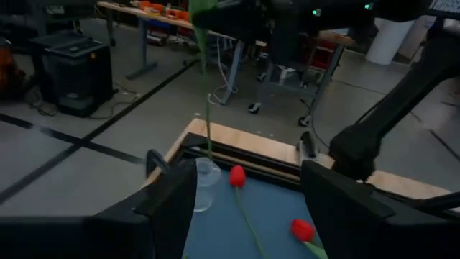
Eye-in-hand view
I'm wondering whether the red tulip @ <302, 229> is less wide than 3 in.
yep
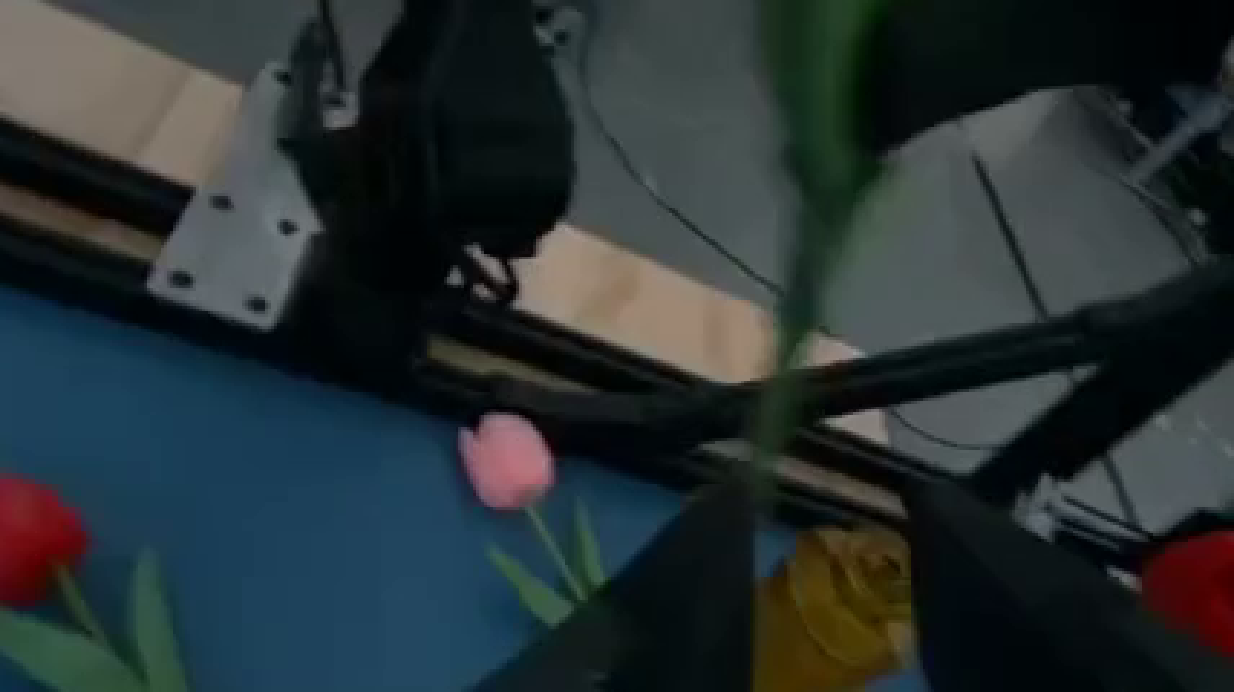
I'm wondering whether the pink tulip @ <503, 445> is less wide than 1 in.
nope
